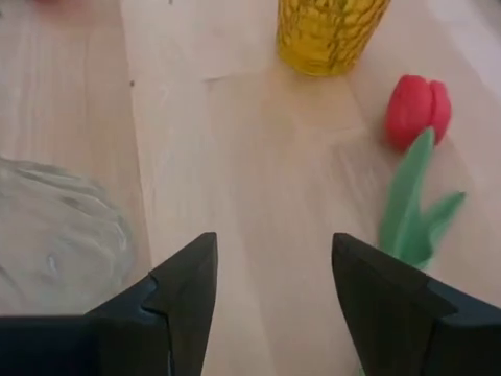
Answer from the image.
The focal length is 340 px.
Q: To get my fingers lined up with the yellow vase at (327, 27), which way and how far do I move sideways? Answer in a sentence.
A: The left-right offset of the yellow vase at (327, 27) with respect to the end effector is 3.7 cm right.
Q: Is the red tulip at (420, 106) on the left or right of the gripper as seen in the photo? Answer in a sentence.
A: To grasp the red tulip at (420, 106), the jaws have to slide right.
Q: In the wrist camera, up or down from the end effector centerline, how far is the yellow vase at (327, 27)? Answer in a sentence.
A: In the eye-in-hand camera, the up/down gap between the gripper's aim and the yellow vase at (327, 27) is 7.5 cm up.
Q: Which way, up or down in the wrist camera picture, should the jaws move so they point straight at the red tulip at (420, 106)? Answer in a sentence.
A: For the fingers to point right at the red tulip at (420, 106), the wrist-cam view says move up.
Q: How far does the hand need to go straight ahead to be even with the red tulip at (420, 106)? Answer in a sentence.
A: Moving straight along its axis, the tool tip reaches the level of the red tulip at (420, 106) after 8.9 cm.
